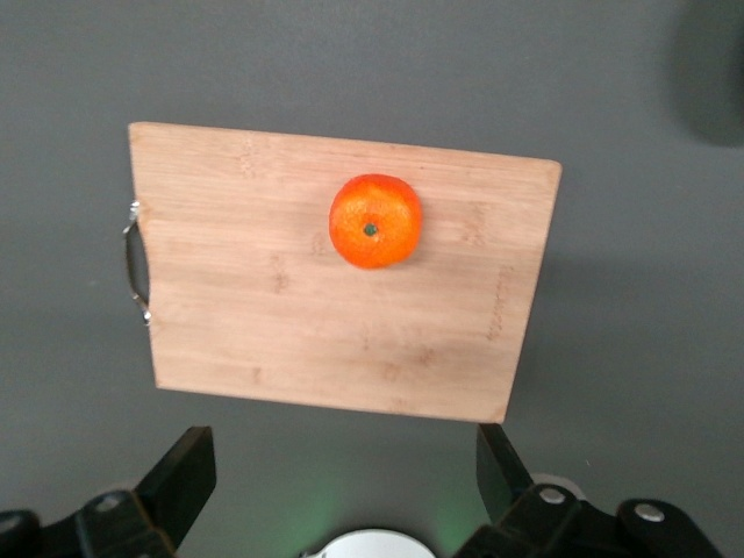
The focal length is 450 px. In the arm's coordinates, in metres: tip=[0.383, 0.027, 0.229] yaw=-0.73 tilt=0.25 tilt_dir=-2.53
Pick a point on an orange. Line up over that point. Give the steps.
Orange: at (376, 209)
Where the gripper would land: (378, 271)
Error right in the picture ~ 0.002 m
Error up in the picture ~ 0.061 m
Picture right, in the arm's axes = (cos(yaw), sin(yaw)) = (cos(-0.73), sin(-0.73)) = (0.745, -0.667)
Picture up, in the arm's axes = (-sin(yaw), cos(yaw)) = (0.667, 0.745)
Move = error right * picture right + error up * picture up = 0.002 * (0.745, -0.667) + 0.061 * (0.667, 0.745) = (0.042, 0.044) m
Target = tip + move = (0.383, 0.027) + (0.042, 0.044) = (0.425, 0.071) m
Distance to move = sqrt(0.042**2 + 0.044**2) = 0.061 m
Already lined up (within 0.02 m)? 0.061 >= 0.02, so no
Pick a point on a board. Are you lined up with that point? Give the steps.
Board: at (264, 316)
Where the gripper would land: (378, 271)
Error right in the picture ~ -0.101 m
Error up in the picture ~ -0.042 m
Picture right, in the arm's axes = (cos(yaw), sin(yaw)) = (cos(-0.73), sin(-0.73)) = (0.745, -0.667)
Picture up, in the arm's axes = (-sin(yaw), cos(yaw)) = (0.667, 0.745)
Move = error right * picture right + error up * picture up = -0.101 * (0.745, -0.667) + (-0.042) * (0.667, 0.745) = (-0.103, 0.036) m
Target = tip + move = (0.383, 0.027) + (-0.103, 0.036) = (0.280, 0.063) m
Distance to move = sqrt((-0.103)**2 + 0.036**2) = 0.109 m
Lined up (within 0.02 m)? 0.109 >= 0.02, so no
